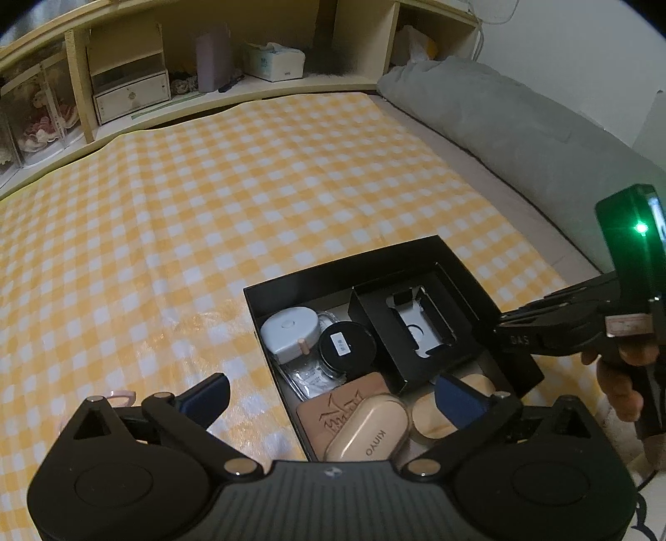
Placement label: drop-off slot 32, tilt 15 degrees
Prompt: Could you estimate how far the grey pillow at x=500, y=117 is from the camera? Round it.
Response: roughly 47 cm

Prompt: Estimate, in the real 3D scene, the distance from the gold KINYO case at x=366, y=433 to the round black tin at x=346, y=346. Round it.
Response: roughly 8 cm

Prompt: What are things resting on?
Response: A yellow-and-white checked cloth

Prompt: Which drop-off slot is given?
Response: The drop-off slot is 32.

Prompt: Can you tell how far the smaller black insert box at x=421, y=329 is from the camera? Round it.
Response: roughly 29 cm

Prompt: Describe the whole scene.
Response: An open black box holding several small items and a smaller black box sits on a yellow-and-white checked cloth. Black gripper jaws reach in from the bottom edge, and a hand holds another black device with a green light on the right. Behind are wooden shelves with a few household things and a long grey cushion.

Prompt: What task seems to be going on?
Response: Packing or sorting small items in a box

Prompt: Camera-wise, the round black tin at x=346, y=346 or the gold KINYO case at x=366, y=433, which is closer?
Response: the gold KINYO case

